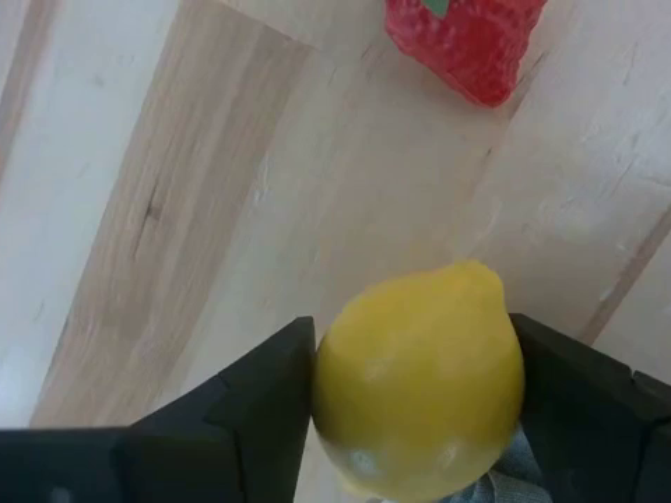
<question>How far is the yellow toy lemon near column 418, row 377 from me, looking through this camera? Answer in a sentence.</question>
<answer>Seen from the camera, the yellow toy lemon near column 418, row 377 lies at a depth of 3.2 in.</answer>
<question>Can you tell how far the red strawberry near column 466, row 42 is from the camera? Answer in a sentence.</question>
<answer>The z-distance from the camera to the red strawberry near column 466, row 42 is 3.4 in.</answer>
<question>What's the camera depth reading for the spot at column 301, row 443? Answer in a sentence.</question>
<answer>The camera sees the spot at column 301, row 443 at a depth of 3.6 in.</answer>
